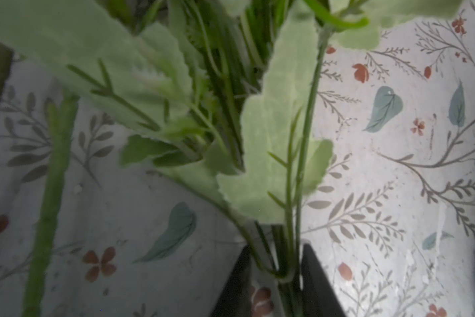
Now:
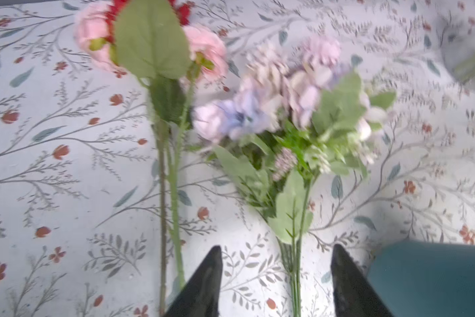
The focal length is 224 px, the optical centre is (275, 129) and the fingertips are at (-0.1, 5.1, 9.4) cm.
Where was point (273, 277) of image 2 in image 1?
[352, 230]
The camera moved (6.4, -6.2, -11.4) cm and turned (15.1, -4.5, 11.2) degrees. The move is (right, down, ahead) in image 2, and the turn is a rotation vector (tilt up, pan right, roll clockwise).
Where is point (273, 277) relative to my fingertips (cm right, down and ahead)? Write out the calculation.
Match in image 1: (352, 230)
Lens distortion: small
Corrected for the turn = (352, 230) rotated by (-15.1, 4.5, -11.2) degrees = (416, 294)
Parallax in x = 416 - 273 = 143 px
Pixels from centre = 416 - 275 = 141 px
Depth = (focal length * move right - pixels from centre * move ahead) / parallax = (224 * 6.4 - 141 * (-11.4)) / 143 = (1433.6 - (-1607.4)) / 143 = 3041 / 143 = 21.3 cm
Right of the camera ~ -0.2 cm
Down from the camera ~ 13.1 cm
From the fingertips = (right, down, depth) - fingertips = (-0.2, 13.1, 21.3) - (-0.1, 5.1, 9.4) = (-0.1, 8.0, 11.9) cm
Between the fingers? no
